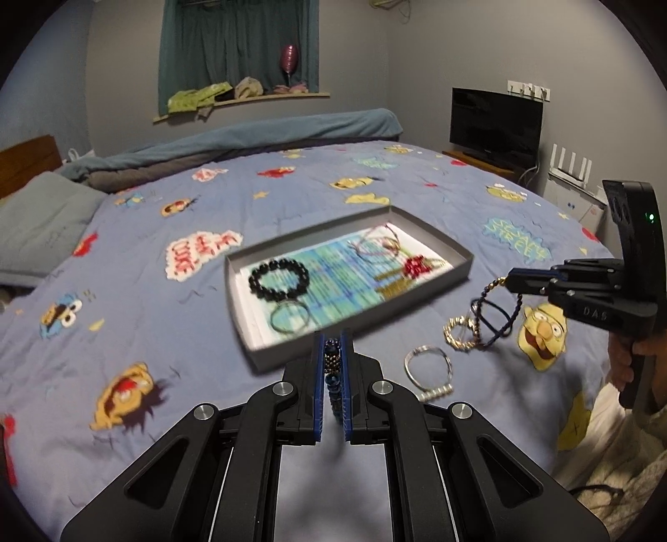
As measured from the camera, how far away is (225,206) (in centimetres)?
57.4

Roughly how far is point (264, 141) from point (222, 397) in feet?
3.772

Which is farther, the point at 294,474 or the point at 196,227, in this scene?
the point at 196,227

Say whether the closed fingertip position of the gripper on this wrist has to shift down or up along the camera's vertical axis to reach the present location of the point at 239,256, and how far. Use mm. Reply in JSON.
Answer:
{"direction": "up", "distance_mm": 63}

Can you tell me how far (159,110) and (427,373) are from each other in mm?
2441

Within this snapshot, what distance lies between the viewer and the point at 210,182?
740 mm

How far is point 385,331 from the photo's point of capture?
262 mm

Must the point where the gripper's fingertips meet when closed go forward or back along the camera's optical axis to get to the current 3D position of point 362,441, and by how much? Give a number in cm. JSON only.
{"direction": "back", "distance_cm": 6.3}

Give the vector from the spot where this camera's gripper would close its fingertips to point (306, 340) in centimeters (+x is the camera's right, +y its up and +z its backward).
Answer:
(-2.5, -2.5, -10.0)

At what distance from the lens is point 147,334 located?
0.261 meters

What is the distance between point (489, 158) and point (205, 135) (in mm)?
1657

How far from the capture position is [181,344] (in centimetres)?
25.6

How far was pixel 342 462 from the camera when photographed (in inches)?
6.41

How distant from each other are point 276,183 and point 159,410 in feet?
2.109

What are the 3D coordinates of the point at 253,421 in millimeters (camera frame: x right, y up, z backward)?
(-23, -42, -63)

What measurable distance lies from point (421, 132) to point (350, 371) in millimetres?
2410

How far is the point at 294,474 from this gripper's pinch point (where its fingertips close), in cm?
12.2

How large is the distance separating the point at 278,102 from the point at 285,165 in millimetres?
1592

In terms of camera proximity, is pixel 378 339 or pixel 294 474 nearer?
pixel 294 474

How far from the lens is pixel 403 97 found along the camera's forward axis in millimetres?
1977

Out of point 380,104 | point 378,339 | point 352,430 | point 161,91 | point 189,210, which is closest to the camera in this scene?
point 352,430

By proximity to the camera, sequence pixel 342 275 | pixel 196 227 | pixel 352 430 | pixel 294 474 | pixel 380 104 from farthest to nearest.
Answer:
pixel 380 104 > pixel 196 227 > pixel 342 275 > pixel 294 474 > pixel 352 430

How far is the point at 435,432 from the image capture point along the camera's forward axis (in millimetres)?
64

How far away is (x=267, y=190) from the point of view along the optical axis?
0.644m

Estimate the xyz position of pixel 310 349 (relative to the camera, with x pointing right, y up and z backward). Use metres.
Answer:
(-0.022, -0.070, -0.239)

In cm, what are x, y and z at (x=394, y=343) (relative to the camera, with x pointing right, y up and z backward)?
(6.1, -6.8, -24.9)
